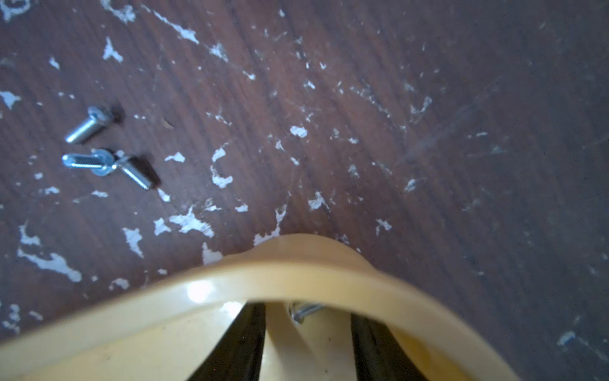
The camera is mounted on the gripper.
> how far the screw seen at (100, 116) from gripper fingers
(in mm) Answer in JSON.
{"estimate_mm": 122}
